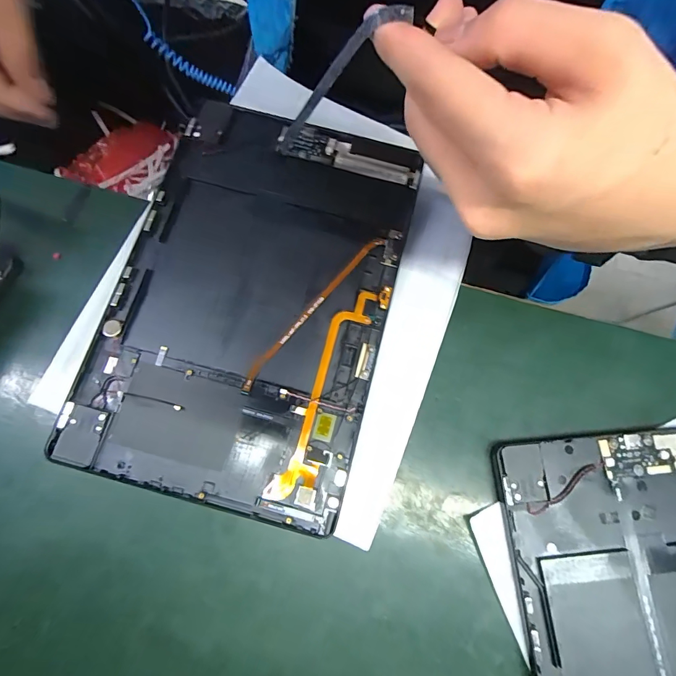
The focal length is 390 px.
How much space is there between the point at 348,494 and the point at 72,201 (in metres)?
0.246

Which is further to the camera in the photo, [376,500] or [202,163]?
[202,163]

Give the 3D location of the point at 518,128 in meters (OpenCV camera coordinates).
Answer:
(0.059, -0.068, 0.127)

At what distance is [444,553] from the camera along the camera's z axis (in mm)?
200

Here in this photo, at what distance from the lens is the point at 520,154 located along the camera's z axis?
126 millimetres

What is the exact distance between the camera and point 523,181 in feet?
0.419

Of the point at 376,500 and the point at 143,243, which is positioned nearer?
the point at 376,500

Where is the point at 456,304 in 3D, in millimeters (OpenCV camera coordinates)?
(71, -20, 233)

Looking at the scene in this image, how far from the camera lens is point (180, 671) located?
7.19 inches

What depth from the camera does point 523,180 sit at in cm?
12.8

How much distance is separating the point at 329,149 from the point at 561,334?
18.4 centimetres

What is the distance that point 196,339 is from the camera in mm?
223

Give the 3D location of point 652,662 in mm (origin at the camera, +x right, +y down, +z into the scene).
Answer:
(152, 157, 188)

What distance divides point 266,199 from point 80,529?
0.211 meters

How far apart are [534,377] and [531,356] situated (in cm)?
1.2

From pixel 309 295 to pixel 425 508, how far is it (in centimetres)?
13.4

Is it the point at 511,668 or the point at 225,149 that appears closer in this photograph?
the point at 511,668

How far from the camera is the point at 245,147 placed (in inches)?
10.03

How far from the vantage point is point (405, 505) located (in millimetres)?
207

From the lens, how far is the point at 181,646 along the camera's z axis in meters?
0.185

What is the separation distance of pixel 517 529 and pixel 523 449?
41 millimetres
